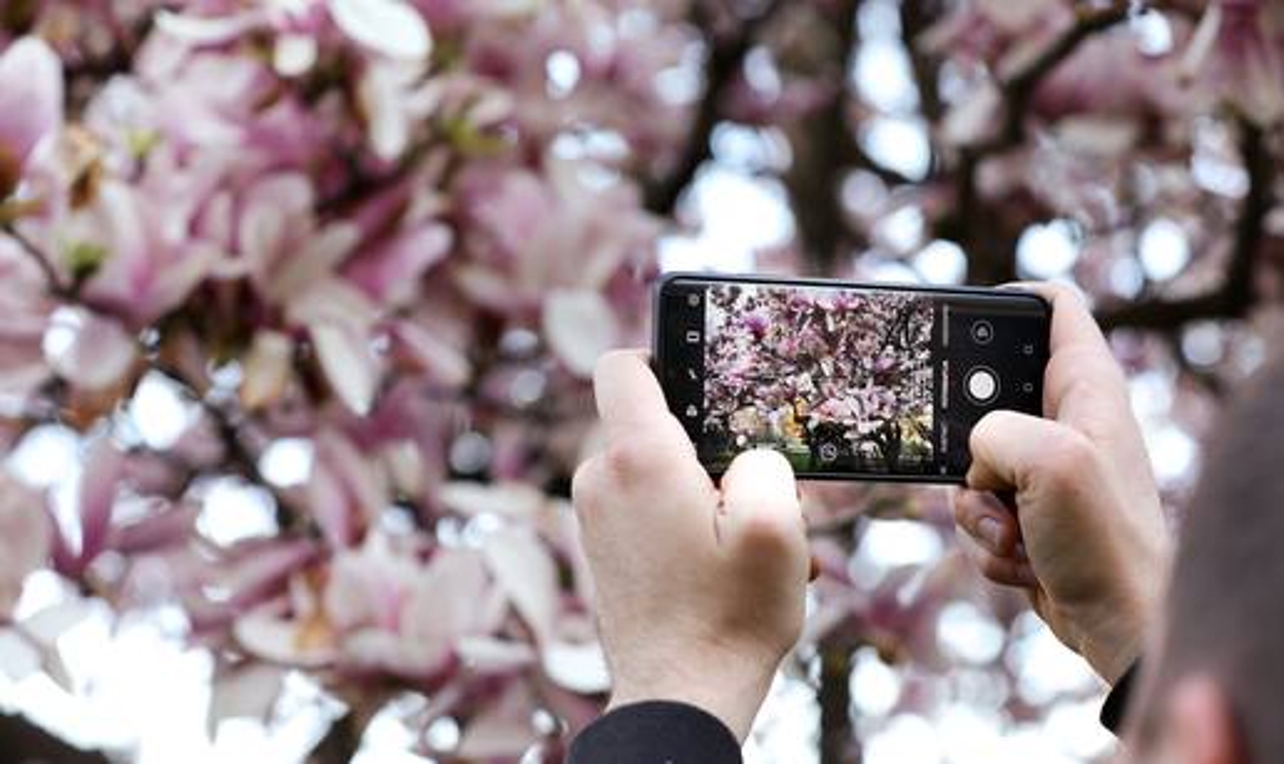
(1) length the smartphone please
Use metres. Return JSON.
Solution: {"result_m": 0.15}
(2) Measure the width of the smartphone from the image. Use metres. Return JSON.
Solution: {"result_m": 0.08}
